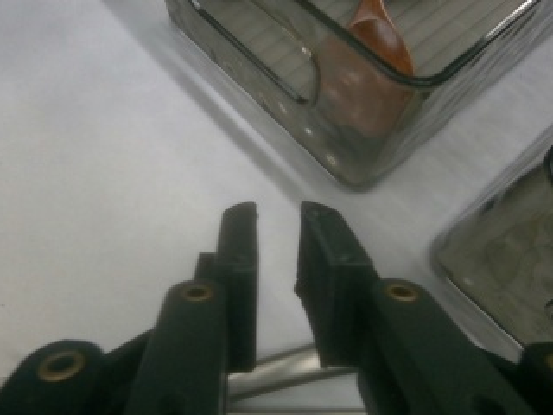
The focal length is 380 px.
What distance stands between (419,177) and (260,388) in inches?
4.49

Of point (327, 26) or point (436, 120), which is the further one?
point (436, 120)

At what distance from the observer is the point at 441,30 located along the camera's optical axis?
207mm

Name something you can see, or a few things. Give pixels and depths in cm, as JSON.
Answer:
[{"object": "metal fork handle", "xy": [286, 369], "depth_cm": 14.1}]

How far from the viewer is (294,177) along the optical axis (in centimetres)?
17.6

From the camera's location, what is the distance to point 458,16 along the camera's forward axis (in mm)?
210

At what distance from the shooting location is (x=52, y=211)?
16.7 centimetres

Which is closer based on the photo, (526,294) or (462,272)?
(526,294)

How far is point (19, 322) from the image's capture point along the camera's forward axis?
14.9cm

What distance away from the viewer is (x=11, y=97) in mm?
189

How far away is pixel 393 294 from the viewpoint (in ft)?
0.24

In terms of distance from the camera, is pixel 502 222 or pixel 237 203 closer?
pixel 502 222

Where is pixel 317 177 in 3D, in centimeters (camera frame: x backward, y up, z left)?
(-17.6, 1.4, -1.8)

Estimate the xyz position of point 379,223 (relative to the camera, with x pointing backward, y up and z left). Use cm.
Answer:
(-16.9, -0.7, -4.4)

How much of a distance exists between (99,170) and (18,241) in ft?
0.16

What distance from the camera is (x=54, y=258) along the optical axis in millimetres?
159

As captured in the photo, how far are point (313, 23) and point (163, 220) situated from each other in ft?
0.34

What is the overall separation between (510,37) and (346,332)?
0.370 feet
